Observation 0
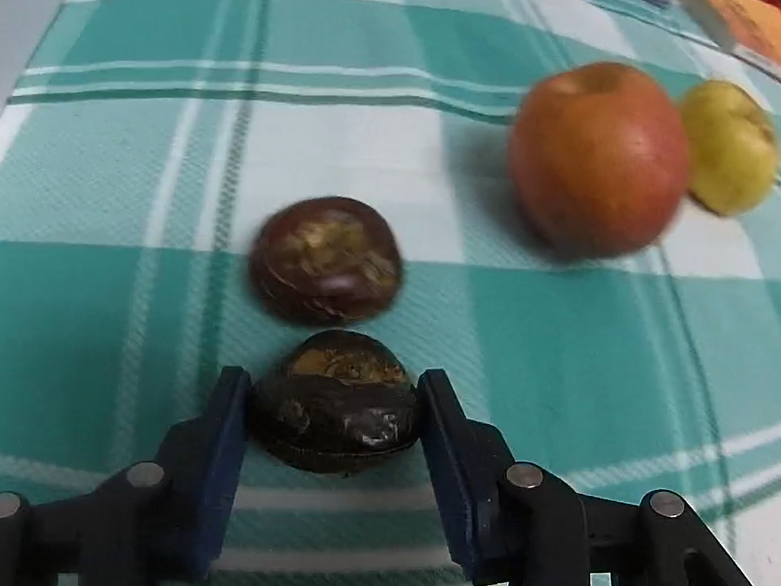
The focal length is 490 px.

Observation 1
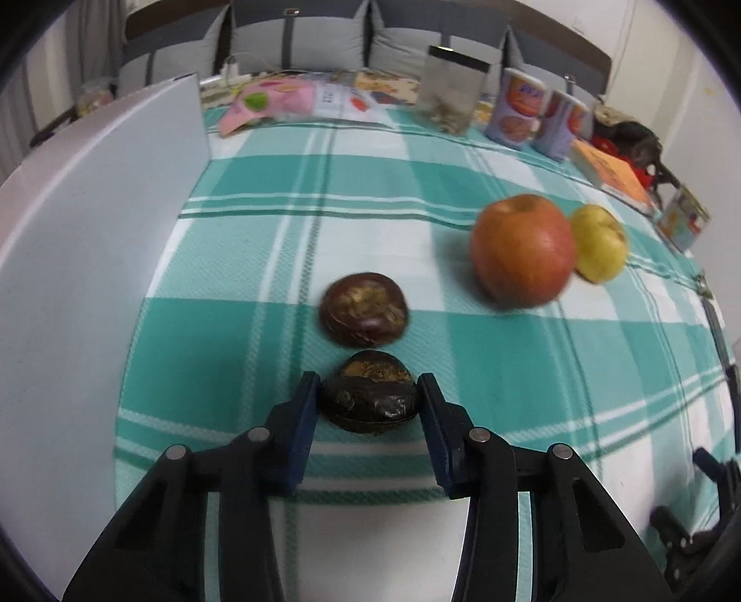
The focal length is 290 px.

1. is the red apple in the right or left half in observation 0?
right
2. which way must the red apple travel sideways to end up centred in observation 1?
left
